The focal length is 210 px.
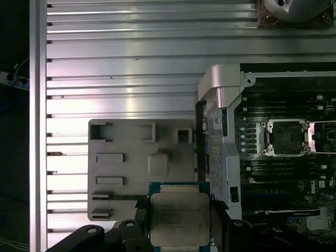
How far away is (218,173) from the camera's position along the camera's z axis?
313 mm

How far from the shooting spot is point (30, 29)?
44.0 centimetres

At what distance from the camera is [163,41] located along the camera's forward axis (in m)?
0.44

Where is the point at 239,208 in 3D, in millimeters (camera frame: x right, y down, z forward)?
(92, 102, 262)

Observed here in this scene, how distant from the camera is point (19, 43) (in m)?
1.26

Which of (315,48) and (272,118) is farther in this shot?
(315,48)

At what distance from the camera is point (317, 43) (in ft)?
1.46

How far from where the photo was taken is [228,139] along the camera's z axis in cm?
28.0

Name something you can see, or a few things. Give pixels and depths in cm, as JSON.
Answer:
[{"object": "grey plastic tray", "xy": [131, 157], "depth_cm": 42.6}, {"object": "cpu", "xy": [179, 215], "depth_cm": 15.0}, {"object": "open socket", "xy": [286, 137], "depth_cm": 41.3}]

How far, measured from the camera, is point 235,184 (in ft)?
0.86

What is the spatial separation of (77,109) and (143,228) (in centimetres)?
37.3

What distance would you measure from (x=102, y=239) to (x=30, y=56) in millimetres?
472

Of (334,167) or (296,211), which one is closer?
(296,211)

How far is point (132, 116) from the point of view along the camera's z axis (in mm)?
436

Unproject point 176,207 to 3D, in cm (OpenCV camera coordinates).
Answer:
(0.7, 5.6, 15.0)

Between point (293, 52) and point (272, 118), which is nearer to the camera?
point (272, 118)

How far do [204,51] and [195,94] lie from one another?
0.311ft

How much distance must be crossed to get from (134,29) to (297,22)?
1.130 feet
